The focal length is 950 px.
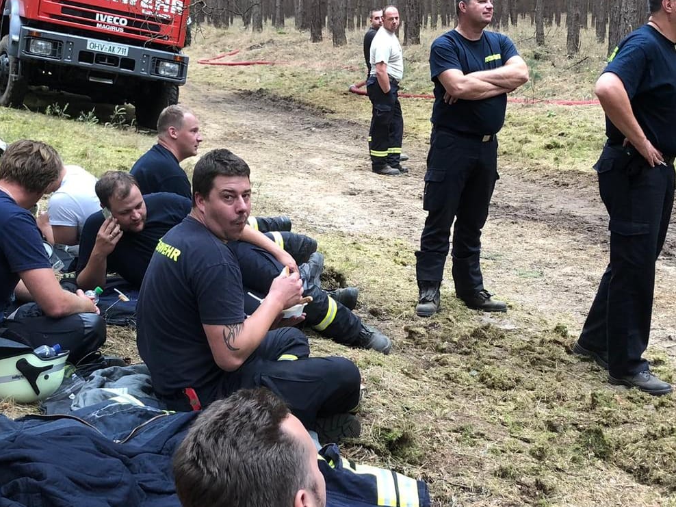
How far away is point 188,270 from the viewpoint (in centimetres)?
373

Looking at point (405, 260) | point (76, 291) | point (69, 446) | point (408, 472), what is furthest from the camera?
point (405, 260)

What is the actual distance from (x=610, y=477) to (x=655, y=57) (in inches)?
82.5

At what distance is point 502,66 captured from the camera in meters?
6.06

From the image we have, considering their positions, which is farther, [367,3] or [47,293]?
[367,3]

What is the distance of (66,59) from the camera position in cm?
1285

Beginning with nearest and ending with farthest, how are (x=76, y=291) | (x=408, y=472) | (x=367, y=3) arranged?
(x=408, y=472) < (x=76, y=291) < (x=367, y=3)

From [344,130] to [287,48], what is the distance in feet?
45.4

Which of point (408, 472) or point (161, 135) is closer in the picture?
point (408, 472)

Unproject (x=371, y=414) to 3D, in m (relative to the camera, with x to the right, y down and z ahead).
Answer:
(0.16, 0.77, 4.54)

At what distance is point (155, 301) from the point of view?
392 centimetres

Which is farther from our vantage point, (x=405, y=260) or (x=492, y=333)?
(x=405, y=260)

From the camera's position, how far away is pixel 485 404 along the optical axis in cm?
492

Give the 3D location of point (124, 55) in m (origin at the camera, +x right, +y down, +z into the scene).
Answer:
(-2.96, -2.73, 13.09)

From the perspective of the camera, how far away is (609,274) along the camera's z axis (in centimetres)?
530

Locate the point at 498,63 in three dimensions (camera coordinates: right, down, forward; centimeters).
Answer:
(101, -119, 609)

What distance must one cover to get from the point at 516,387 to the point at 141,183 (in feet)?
9.07

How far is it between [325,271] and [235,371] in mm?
3089

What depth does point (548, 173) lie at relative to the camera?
11637 mm

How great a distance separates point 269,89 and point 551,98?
6.83 m

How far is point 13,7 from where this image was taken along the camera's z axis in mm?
13501

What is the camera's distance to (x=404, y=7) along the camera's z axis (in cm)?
2658

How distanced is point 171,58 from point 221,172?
32.8 ft
